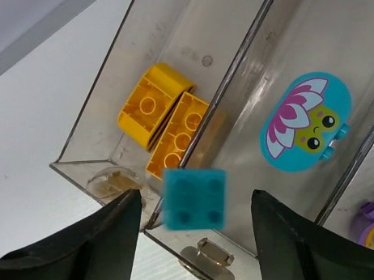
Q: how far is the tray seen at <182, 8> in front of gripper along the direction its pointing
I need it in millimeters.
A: 165 mm.
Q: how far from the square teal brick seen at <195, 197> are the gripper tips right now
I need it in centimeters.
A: 0.7 cm.
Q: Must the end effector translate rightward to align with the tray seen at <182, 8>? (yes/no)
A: No.
